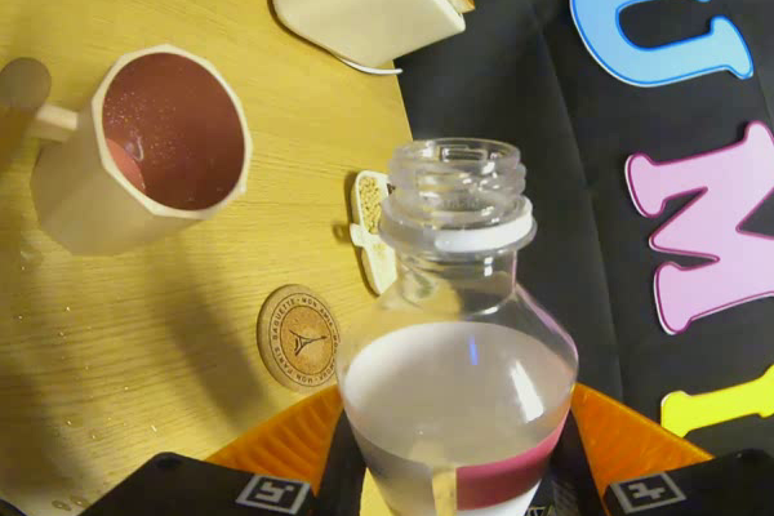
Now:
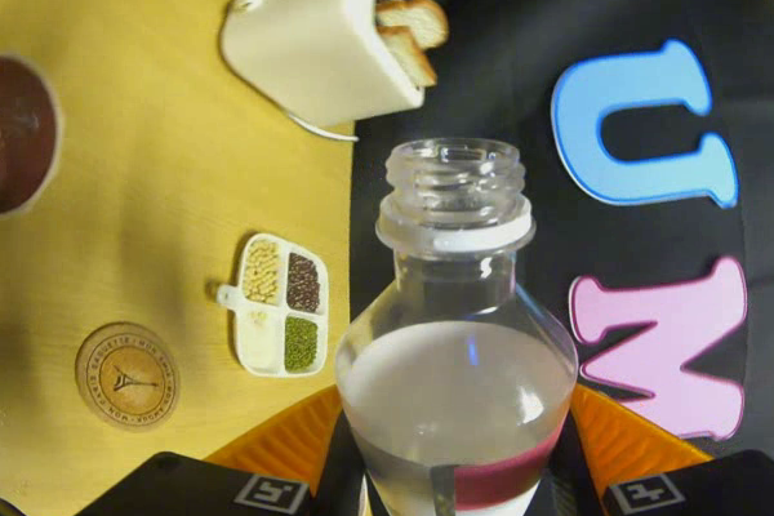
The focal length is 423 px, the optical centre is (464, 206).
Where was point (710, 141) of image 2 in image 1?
[718, 23]
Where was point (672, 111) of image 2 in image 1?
[679, 1]
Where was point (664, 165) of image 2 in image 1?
[683, 48]
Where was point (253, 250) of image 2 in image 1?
[361, 188]
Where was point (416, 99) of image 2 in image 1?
[460, 25]
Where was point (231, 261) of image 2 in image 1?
[345, 202]
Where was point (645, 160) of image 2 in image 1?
[665, 45]
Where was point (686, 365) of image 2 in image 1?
[741, 226]
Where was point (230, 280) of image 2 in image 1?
[350, 220]
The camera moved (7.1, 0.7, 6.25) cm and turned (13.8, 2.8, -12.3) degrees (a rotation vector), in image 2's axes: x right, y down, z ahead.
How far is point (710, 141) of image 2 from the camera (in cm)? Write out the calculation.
In image 1: (718, 23)
Lens distortion: too large to triangulate
Depth ≈ 61.2 cm
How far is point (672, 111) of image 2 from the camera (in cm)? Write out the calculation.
In image 1: (679, 1)
Lens distortion: too large to triangulate
Depth ≈ 63.4 cm
